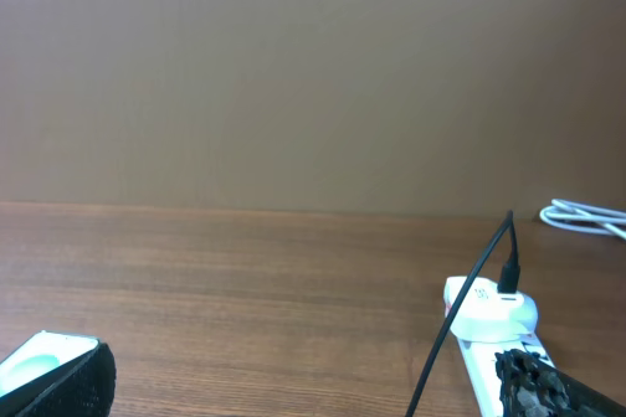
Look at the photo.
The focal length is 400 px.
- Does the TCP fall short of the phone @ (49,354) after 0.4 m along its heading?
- no
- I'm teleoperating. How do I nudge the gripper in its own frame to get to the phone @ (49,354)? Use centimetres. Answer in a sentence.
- Using the gripper's own axes, the move from the fingertips to the phone @ (49,354) is 22.6 cm left, 17.6 cm down and 19.4 cm forward.
